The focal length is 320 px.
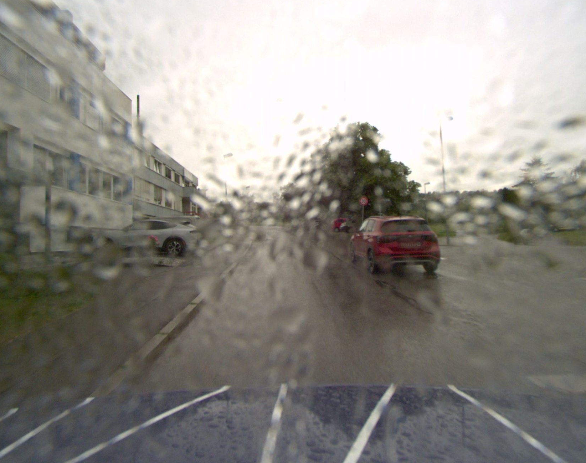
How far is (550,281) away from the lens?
780 centimetres

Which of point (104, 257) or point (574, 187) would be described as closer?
point (104, 257)

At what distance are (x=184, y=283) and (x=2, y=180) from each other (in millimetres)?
5990

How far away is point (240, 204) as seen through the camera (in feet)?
210

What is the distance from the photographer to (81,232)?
14.1m

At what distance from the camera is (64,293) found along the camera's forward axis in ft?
20.1

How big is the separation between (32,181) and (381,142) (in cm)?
2491

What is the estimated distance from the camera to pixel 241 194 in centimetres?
6566

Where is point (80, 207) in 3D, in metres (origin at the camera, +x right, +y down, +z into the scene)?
(-9.32, -1.05, 13.93)

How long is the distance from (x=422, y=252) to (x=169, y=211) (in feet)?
108

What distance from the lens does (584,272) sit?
886 cm

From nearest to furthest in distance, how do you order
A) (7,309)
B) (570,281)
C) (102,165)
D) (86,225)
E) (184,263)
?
(7,309) < (570,281) < (184,263) < (86,225) < (102,165)

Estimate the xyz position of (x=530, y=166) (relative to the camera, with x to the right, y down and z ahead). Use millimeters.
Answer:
(44833, -12381, 62035)

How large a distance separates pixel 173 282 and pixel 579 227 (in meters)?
63.0

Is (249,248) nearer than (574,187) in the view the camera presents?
Yes

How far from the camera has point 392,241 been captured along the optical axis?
7503mm

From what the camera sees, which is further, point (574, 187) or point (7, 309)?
point (574, 187)

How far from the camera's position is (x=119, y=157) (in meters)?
17.6

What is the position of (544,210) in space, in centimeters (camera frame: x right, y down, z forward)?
(4175, -349, 5495)

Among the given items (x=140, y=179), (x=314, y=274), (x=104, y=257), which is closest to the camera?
(x=314, y=274)

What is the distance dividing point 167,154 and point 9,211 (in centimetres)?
2660

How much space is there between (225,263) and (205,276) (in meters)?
3.22

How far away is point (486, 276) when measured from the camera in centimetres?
882
